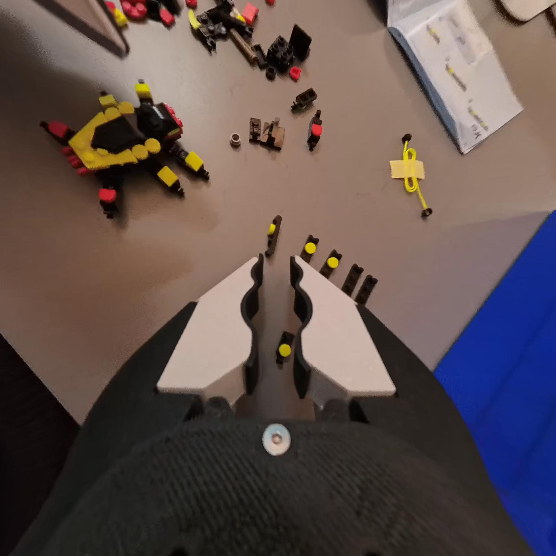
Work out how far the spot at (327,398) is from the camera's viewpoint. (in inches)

2.7 inches

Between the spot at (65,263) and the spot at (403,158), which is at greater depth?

the spot at (403,158)

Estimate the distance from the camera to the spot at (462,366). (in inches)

6.9 inches

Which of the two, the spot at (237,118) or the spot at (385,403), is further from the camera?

the spot at (237,118)

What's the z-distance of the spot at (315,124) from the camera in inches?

6.9 inches

